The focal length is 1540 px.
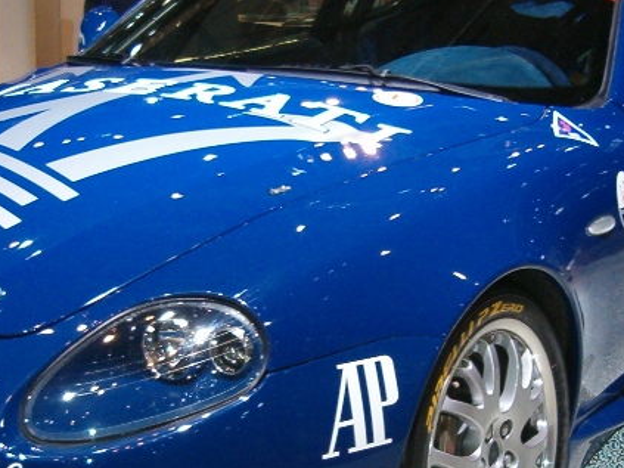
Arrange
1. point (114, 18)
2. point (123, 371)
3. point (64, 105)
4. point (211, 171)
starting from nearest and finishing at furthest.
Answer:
1. point (123, 371)
2. point (211, 171)
3. point (64, 105)
4. point (114, 18)

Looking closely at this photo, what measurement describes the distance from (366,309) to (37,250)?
512mm

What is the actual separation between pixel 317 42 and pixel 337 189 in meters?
0.95

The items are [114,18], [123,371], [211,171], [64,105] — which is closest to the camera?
[123,371]

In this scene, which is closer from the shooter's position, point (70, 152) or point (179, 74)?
point (70, 152)

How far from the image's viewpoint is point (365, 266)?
7.85 ft

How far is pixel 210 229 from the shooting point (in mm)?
2377

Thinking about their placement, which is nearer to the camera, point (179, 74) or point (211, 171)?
point (211, 171)

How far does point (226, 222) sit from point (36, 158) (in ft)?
1.55

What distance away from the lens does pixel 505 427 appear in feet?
8.84

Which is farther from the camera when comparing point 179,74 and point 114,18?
point 114,18

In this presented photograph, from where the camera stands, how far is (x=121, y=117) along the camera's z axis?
114 inches

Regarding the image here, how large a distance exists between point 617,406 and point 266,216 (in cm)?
110

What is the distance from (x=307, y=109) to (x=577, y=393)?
0.74 m

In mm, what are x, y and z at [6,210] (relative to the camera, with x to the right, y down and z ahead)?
(-494, -38, 2487)

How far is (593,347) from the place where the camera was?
9.76 feet

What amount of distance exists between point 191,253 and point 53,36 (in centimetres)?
769

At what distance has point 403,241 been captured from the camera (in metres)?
2.47

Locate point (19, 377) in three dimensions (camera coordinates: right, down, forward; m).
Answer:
(-0.41, 0.20, 2.13)

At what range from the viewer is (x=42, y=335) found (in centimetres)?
218

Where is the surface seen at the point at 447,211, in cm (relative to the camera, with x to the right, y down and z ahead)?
(23, -4, 258)

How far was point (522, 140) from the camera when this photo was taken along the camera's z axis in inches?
114

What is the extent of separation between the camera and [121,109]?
116 inches
